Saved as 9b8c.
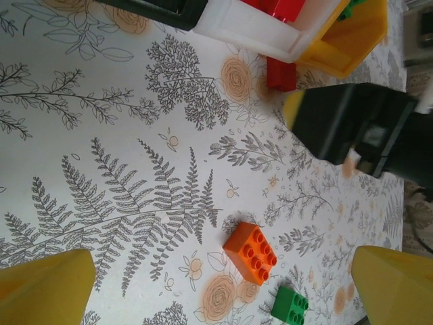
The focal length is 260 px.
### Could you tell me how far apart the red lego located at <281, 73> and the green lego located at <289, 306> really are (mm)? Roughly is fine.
238 mm

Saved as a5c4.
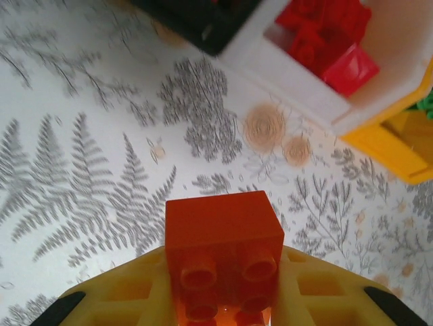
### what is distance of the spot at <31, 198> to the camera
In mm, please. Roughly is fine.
168 mm

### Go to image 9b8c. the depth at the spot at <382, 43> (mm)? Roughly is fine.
530 mm

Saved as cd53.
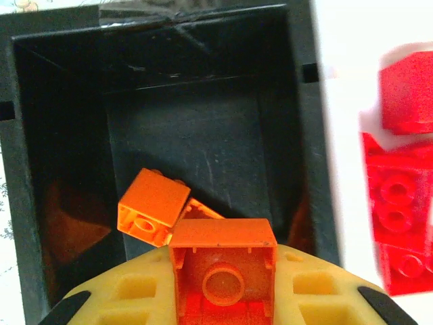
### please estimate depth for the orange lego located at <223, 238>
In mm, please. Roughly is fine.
74 mm

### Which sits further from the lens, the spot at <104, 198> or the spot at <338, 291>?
The spot at <104, 198>

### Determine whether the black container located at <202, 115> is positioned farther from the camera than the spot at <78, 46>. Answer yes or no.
Yes

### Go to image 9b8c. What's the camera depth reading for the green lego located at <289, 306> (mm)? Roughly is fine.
269 mm

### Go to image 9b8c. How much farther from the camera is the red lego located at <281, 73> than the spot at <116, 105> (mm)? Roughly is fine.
98 mm

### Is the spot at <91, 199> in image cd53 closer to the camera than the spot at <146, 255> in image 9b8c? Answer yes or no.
Yes

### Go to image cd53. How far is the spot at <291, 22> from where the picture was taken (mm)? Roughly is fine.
95 mm

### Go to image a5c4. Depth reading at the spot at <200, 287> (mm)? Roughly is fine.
74 mm

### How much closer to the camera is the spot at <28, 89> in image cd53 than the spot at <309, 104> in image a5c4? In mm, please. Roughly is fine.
96 mm

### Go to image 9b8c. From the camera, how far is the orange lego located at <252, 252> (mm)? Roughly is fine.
224 mm

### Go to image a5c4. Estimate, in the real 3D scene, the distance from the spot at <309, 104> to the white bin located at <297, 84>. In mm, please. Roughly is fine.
21 mm

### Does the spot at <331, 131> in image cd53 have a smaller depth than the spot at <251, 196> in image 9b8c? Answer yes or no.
Yes

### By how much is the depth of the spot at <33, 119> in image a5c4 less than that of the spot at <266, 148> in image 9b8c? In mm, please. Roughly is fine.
109 mm

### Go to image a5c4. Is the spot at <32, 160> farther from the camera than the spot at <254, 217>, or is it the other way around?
The spot at <32, 160>

